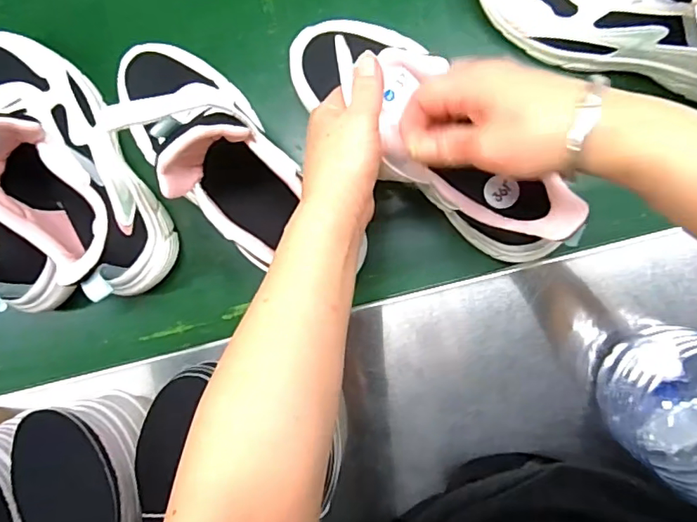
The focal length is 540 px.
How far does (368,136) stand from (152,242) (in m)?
0.223

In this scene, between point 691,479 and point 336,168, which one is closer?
point 336,168

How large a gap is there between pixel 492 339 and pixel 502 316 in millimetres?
20

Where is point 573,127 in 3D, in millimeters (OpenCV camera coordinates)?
(106, -63, 257)

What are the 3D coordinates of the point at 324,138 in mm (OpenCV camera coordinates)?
(-15, -74, 321)

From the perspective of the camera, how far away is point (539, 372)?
432 mm

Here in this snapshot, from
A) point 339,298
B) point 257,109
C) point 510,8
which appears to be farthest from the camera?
point 257,109

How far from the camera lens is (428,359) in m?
0.436

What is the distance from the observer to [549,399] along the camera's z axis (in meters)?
0.430

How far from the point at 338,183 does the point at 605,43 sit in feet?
0.810

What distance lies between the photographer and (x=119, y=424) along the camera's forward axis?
16.50 inches

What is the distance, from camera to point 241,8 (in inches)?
18.58

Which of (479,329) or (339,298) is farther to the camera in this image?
(479,329)

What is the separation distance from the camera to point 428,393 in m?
0.436

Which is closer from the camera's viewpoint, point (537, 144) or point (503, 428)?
point (537, 144)

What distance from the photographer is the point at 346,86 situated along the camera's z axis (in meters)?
0.342

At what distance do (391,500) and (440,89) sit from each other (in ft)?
1.046

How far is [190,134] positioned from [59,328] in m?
0.279

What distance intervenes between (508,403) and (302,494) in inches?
8.89

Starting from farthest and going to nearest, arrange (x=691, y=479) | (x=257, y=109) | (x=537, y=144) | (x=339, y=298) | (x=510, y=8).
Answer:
1. (x=257, y=109)
2. (x=510, y=8)
3. (x=691, y=479)
4. (x=339, y=298)
5. (x=537, y=144)

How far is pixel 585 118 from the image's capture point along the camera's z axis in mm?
255

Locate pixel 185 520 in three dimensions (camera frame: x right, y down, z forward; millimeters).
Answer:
(-75, 120, 244)

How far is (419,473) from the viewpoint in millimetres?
433
